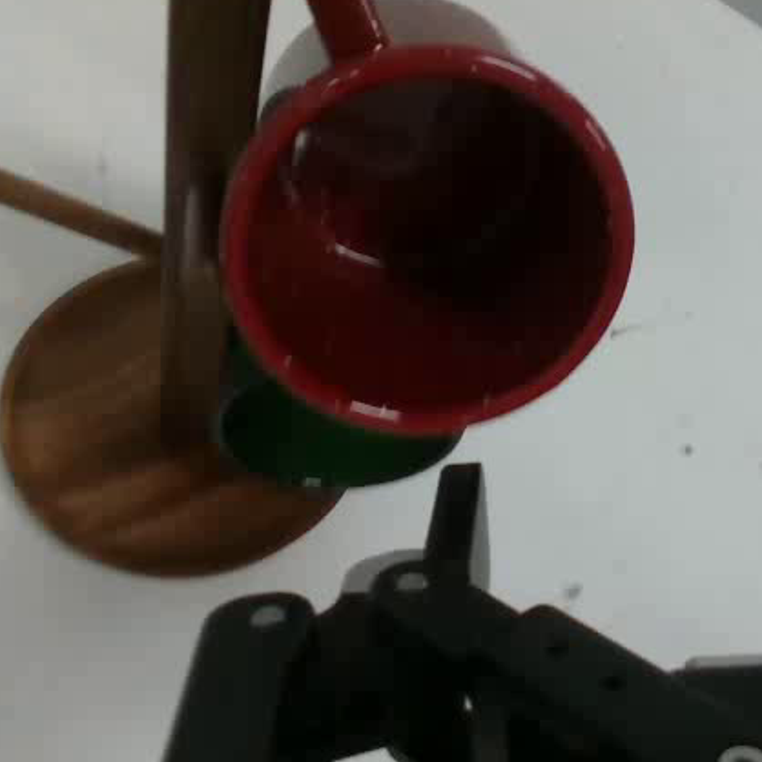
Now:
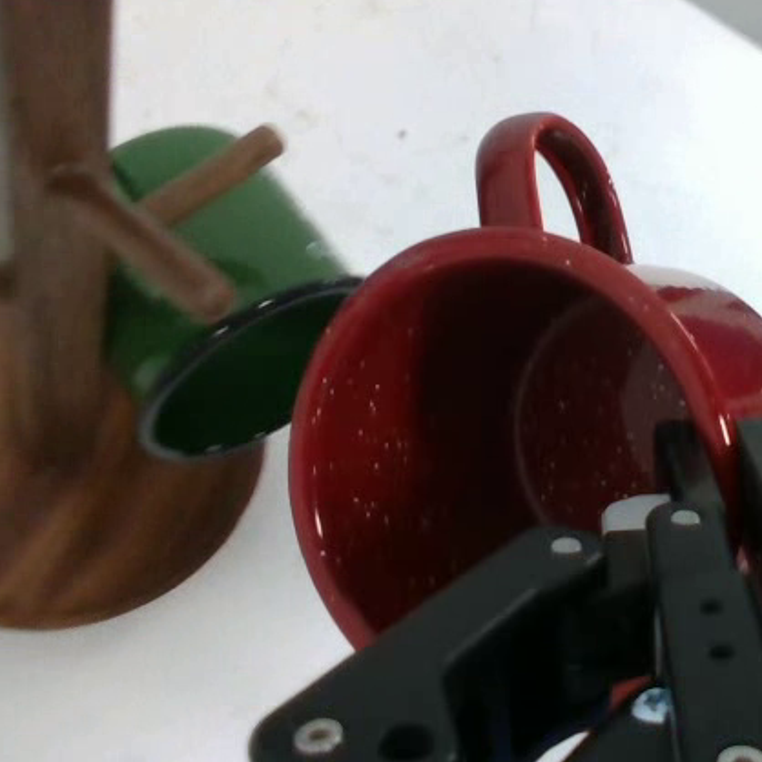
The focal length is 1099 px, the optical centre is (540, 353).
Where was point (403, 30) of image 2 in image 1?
hidden
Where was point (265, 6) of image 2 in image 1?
hidden
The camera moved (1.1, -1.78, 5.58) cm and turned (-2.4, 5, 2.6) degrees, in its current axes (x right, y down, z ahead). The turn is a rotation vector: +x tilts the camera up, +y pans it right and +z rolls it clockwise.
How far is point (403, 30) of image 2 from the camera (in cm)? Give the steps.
Same point in image 1: hidden, so can't triangulate
Estimated depth ≈ 55.5 cm
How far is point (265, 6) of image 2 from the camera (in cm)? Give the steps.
Same point in image 1: hidden, so can't triangulate
Estimated depth ≈ 52.7 cm
